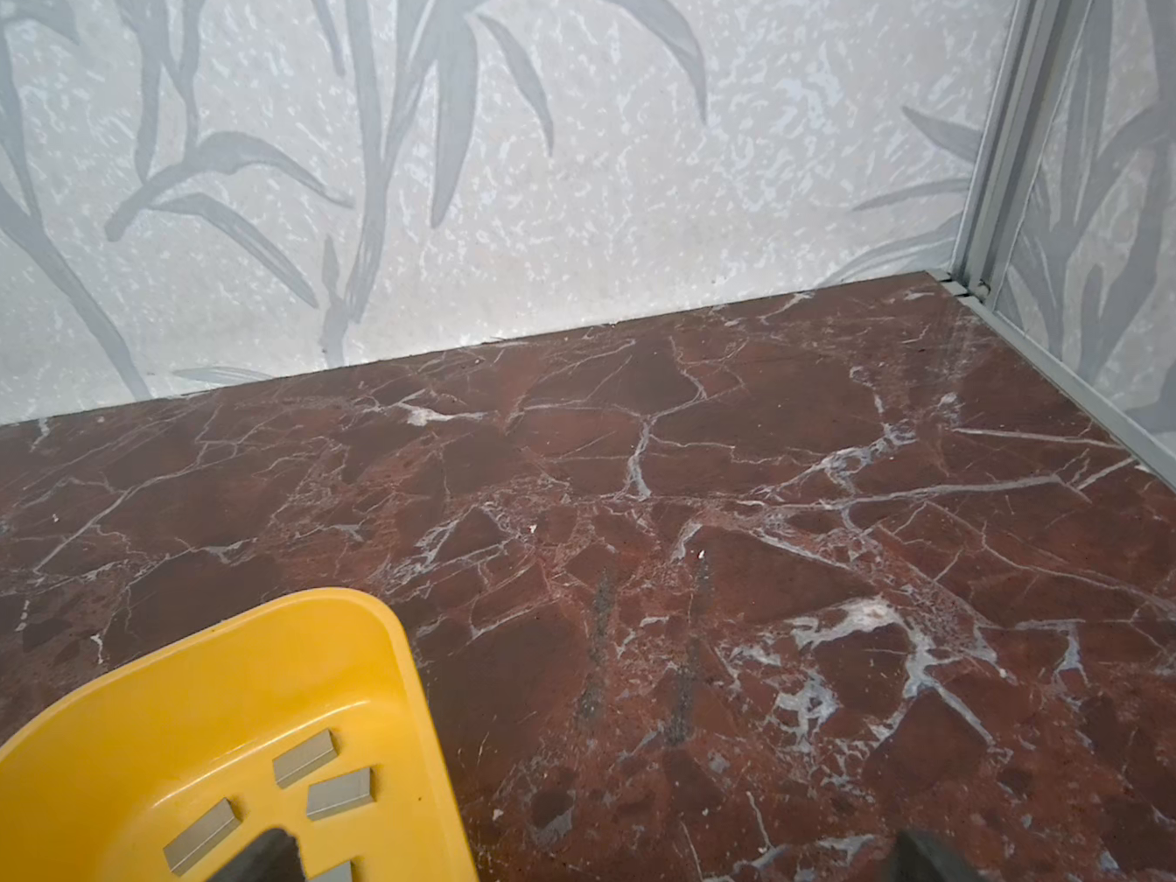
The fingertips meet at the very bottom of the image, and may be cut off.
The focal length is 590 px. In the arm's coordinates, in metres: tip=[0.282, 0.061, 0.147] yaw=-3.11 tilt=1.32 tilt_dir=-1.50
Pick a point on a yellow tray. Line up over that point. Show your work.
Yellow tray: pixel (45, 880)
Spot straight below the gripper: below the image
Error right in the image ≈ -0.223 m
Error up in the image ≈ 0.048 m
Image right, in the arm's axes = (cos(yaw), sin(yaw)) = (cos(-3.11), sin(-3.11)) = (-1.000, -0.032)
Image up, in the arm's axes = (-sin(yaw), cos(yaw)) = (0.032, -1.000)
Move = error right × image right + error up × image up = -0.223 × (-1.000, -0.032) + 0.048 × (0.032, -1.000) = (0.225, -0.041) m
Target = tip + move = (0.282, 0.061) + (0.225, -0.041) = (0.507, 0.020) m
Distance to move = √(0.225² + (-0.041)²) = 0.229 m
Lined up before moving (within 0.02 m)? 0.229 ≥ 0.02, so no
